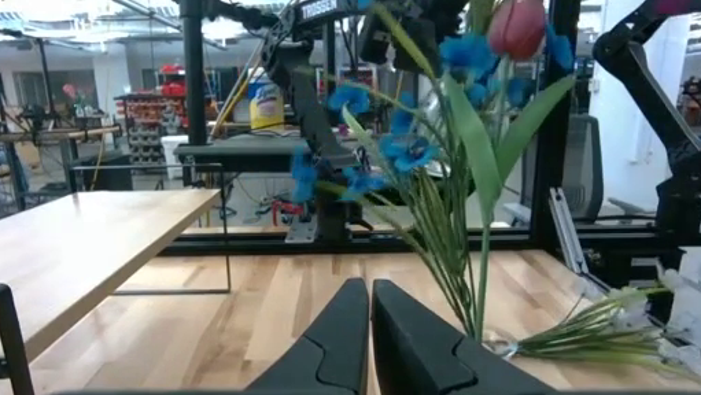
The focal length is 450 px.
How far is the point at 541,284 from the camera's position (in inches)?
24.79

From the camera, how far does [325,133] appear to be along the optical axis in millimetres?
751

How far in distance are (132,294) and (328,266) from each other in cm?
29.1

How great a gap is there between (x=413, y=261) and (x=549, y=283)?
20.1 cm

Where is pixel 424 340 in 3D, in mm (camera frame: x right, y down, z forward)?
(12, 23, 72)

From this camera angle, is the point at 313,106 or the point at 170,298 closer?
the point at 170,298

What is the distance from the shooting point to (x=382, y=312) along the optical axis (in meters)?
0.087

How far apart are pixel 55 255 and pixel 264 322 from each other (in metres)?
0.247

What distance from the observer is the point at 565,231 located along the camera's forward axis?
2.326ft

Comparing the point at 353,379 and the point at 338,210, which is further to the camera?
the point at 338,210

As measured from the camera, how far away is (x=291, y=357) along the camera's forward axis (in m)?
0.065

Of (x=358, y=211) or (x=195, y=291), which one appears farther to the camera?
(x=358, y=211)

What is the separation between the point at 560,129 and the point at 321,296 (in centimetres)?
46.5

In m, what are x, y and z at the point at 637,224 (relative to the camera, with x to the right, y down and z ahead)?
(0.521, 0.049, 0.828)

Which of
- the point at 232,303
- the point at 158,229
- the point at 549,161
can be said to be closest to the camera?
the point at 158,229

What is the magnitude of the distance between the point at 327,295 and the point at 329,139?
274 millimetres

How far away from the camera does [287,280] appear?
65.0 cm

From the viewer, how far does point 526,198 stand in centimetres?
78.7

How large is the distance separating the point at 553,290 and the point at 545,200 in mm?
190

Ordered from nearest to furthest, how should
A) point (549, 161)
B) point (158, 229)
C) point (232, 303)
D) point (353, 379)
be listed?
point (353, 379) < point (158, 229) < point (232, 303) < point (549, 161)

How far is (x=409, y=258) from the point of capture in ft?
2.418

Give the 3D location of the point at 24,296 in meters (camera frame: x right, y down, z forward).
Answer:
(-0.212, 0.064, 0.273)

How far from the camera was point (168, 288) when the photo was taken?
2.045 ft
